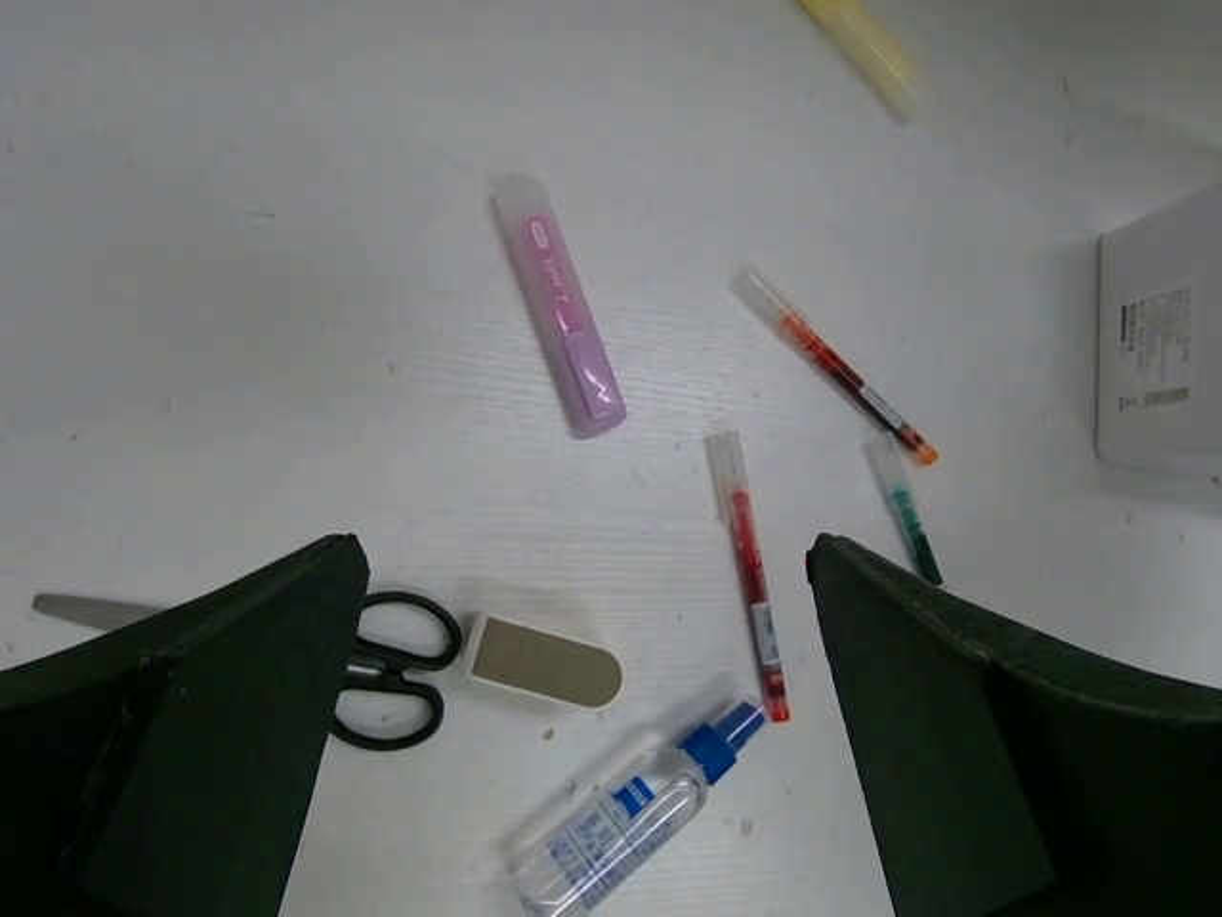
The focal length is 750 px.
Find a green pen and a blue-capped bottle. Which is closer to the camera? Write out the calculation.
Green pen: pixel (881, 449), depth ≈ 38.9 cm
Blue-capped bottle: pixel (569, 870), depth ≈ 30.4 cm
Compare the depths: 30.4 < 38.9
Closer to the camera: blue-capped bottle
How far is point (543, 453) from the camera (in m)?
0.34
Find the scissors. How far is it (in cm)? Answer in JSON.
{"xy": [379, 667], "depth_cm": 30.3}
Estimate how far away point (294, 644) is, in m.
0.12
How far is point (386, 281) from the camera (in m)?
0.32
